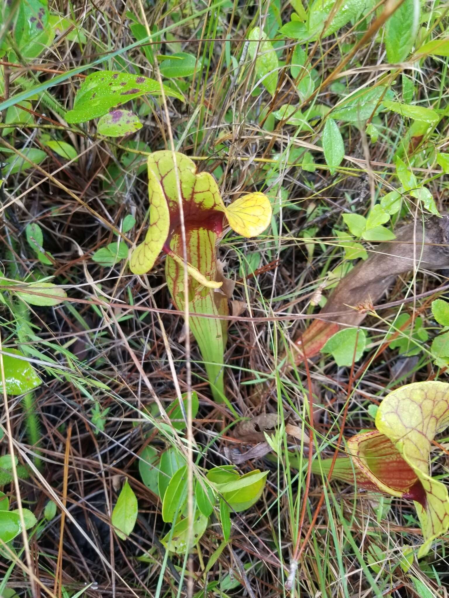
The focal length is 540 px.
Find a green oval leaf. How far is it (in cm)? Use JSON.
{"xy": [110, 93], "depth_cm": 32.6}
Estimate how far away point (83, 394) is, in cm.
41.9
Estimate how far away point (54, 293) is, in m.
0.365
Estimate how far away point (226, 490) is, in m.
0.333
